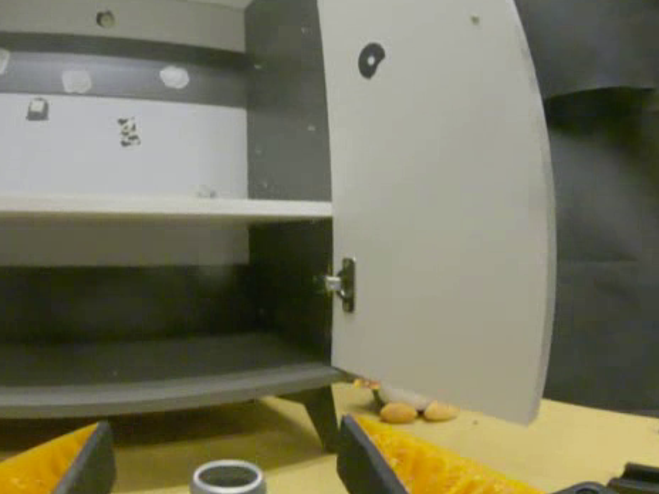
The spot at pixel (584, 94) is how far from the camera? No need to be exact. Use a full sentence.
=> From the lens, the spot at pixel (584, 94) is about 94 centimetres away.
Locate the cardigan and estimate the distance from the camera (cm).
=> This image doesn't seem to have a cardigan in it.
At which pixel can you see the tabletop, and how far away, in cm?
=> (129, 486), 38 centimetres
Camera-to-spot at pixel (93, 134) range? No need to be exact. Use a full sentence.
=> The camera is separated from the spot at pixel (93, 134) by 56 centimetres.
